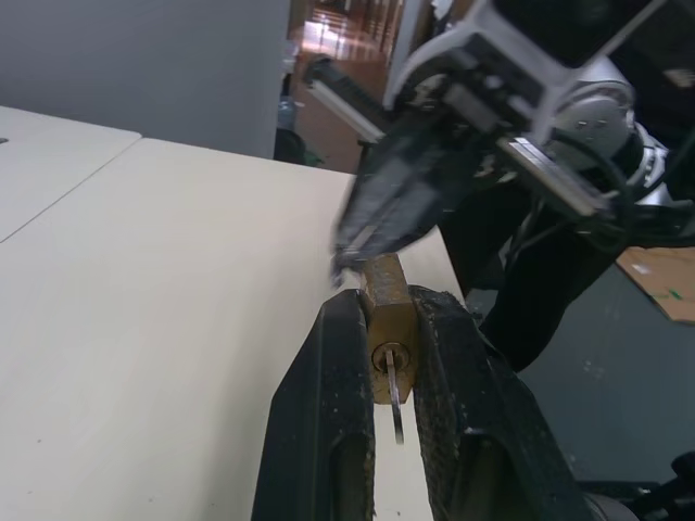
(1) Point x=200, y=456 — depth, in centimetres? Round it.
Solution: 22
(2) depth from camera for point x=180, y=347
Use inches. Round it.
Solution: 11
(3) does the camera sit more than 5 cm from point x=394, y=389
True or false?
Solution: True.
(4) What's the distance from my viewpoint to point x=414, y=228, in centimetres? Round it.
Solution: 13
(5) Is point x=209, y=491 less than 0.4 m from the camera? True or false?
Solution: True.
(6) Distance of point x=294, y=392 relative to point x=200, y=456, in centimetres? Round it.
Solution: 19
